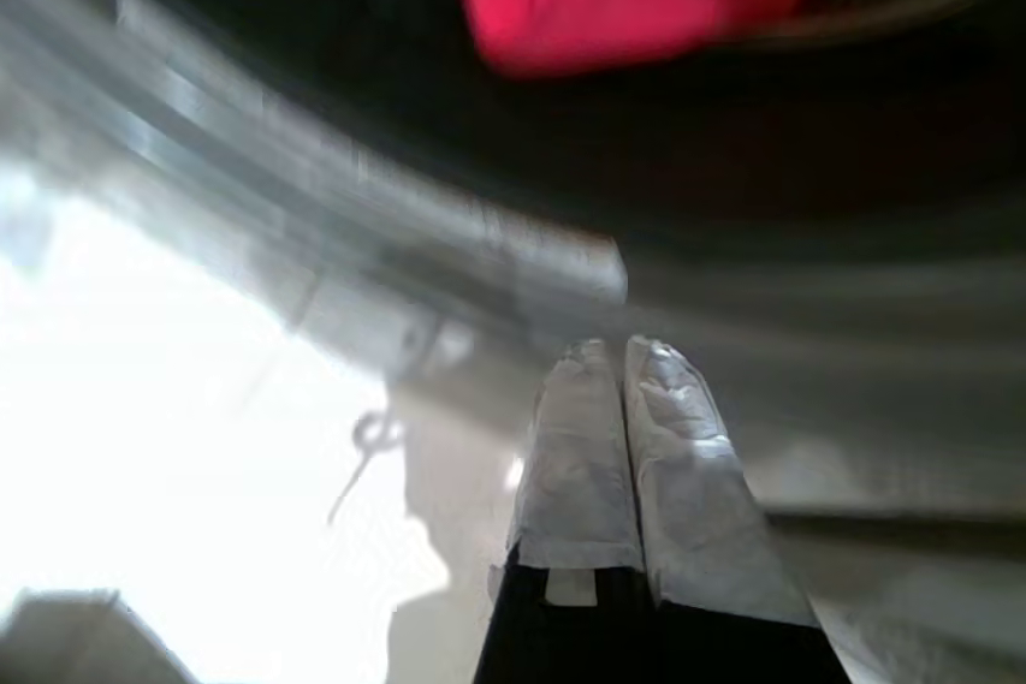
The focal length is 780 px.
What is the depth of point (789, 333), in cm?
30.6
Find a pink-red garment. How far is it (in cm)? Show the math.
Location: (569, 16)
Opposite edges: (468, 17), (784, 17)
Size in the image = 784 - 468 = 316 px
True size: about 12.2 cm
Depth = focal length * true size / size in the image = 780 * 12.2 / 316 = 30.1 cm
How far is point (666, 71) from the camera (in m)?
0.31
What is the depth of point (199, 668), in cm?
60.8
